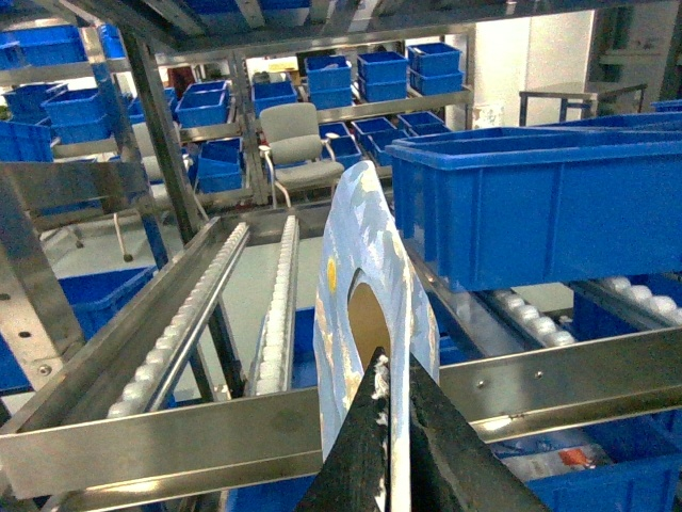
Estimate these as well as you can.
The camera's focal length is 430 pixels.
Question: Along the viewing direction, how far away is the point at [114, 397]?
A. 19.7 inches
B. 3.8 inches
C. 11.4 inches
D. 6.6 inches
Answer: A

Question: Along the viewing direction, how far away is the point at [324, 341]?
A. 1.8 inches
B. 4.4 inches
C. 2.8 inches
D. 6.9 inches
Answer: D

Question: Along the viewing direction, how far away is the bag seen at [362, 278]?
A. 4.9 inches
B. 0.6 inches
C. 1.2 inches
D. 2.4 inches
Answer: A

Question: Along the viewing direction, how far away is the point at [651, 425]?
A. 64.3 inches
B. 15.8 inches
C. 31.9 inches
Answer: C

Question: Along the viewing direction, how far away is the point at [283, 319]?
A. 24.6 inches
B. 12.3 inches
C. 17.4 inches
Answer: A

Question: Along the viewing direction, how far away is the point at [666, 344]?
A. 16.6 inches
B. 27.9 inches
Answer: A

